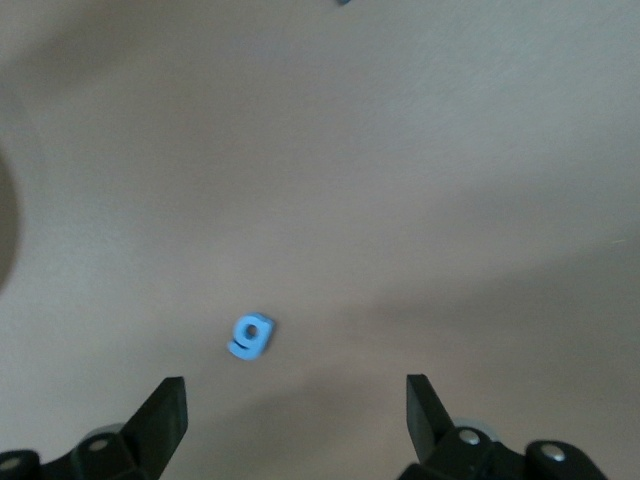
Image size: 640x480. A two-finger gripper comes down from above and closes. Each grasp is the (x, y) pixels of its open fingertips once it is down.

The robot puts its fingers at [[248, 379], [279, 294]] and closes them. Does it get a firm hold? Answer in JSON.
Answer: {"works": true}

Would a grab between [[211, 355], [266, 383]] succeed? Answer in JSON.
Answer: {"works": false, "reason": "misses"}

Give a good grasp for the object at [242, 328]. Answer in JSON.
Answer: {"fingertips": [[224, 321], [282, 346]]}

